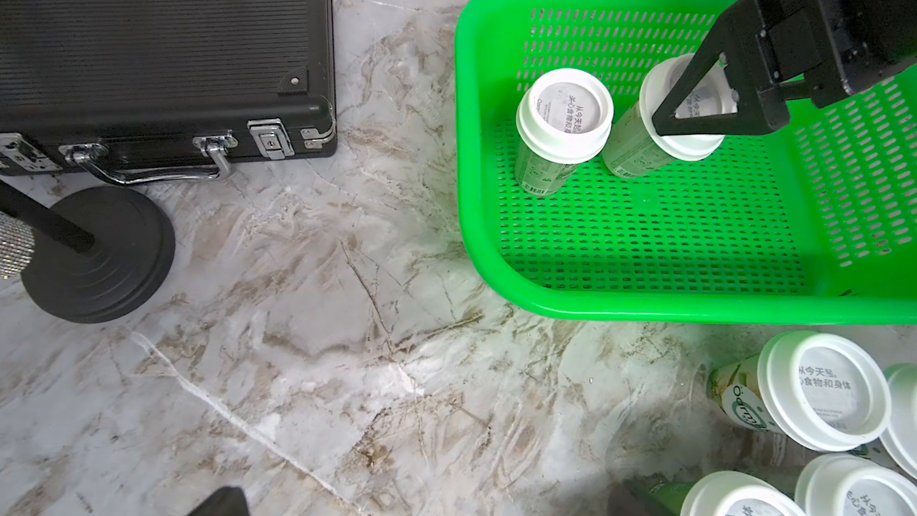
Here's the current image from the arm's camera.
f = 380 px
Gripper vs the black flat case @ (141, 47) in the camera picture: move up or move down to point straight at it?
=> Go up to aim at the black flat case @ (141, 47).
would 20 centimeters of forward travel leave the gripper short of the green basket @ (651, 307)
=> no
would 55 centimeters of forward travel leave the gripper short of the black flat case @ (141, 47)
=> no
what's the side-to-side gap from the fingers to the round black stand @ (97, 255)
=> Looks like 26.1 centimeters left.
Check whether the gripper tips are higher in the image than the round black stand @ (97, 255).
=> No.
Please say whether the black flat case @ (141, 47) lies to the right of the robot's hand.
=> no
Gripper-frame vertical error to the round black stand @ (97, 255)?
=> The TCP, moving up or down in the tool frame to center on the round black stand @ (97, 255), needs to go 2.5 centimeters down.
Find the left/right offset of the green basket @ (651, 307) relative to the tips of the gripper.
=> Maybe 13.0 centimeters right.
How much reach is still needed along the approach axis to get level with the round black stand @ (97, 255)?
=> About 21.4 centimeters, forward only.
